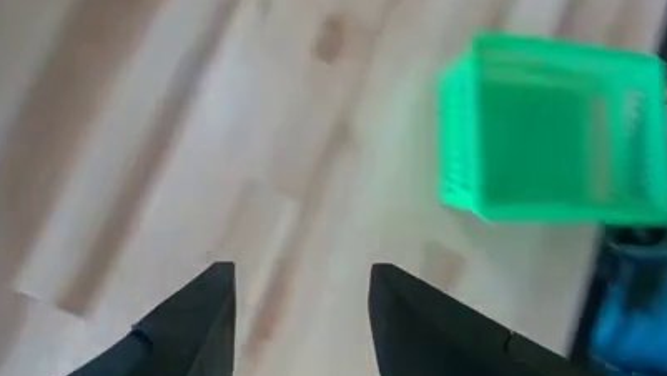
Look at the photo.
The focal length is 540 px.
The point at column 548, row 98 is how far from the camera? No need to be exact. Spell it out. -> Four hundred twenty-seven millimetres
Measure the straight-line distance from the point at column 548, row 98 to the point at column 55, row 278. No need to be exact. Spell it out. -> Three hundred sixty-four millimetres
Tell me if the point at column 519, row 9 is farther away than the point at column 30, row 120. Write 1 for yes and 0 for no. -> 1
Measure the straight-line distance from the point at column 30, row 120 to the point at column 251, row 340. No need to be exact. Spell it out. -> One hundred eighty-four millimetres
